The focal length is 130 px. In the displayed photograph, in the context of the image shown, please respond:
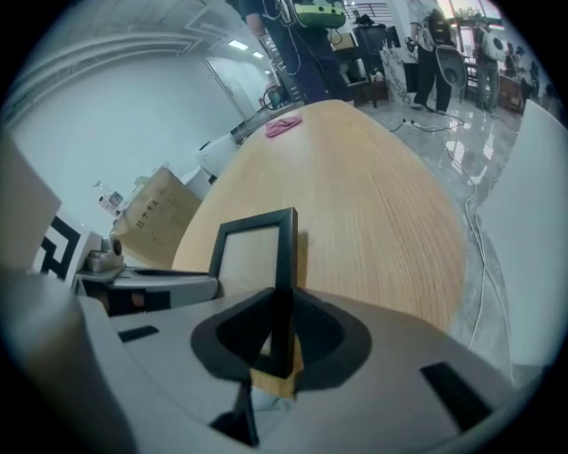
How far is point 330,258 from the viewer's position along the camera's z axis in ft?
0.40

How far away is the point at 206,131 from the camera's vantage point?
1.79 metres

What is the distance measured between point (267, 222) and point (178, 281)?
4.15 inches

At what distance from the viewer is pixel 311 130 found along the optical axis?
32.0cm

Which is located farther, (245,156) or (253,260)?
(245,156)

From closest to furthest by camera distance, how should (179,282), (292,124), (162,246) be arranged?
(179,282), (292,124), (162,246)

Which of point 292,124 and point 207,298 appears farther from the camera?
point 292,124

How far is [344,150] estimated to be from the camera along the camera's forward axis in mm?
207

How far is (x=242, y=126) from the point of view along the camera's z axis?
8.864 feet

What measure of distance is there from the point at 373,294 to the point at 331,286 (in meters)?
0.04

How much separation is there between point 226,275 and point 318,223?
0.378ft

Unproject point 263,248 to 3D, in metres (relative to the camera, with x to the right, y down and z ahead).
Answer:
(-0.020, 0.021, 0.126)

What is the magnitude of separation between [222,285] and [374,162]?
255 mm

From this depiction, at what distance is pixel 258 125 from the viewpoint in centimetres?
210.2

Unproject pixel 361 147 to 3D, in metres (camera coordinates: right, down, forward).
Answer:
(0.134, -0.136, 0.193)

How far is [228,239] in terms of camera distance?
0.14 m

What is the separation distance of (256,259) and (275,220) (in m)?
0.04

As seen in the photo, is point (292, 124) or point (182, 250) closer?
point (182, 250)

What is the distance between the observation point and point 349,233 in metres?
0.13

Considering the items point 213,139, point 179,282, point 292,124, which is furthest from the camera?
point 213,139

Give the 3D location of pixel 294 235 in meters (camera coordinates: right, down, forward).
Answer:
(0.010, 0.008, 0.121)

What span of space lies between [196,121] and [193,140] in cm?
40.4

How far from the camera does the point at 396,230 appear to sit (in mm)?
106
